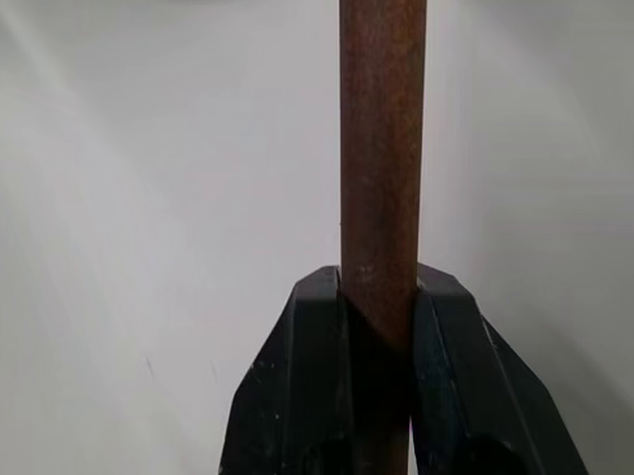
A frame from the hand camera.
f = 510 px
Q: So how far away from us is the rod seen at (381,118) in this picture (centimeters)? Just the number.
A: 7
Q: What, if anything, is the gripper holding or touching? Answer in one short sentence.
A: It is holding a brown wooden rod between its black fingers.
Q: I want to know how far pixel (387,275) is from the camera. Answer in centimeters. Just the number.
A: 8
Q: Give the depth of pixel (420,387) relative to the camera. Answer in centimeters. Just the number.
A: 8
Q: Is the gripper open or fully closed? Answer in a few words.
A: Partly open, not fully closed
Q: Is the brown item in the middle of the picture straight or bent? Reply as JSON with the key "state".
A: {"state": "straight"}
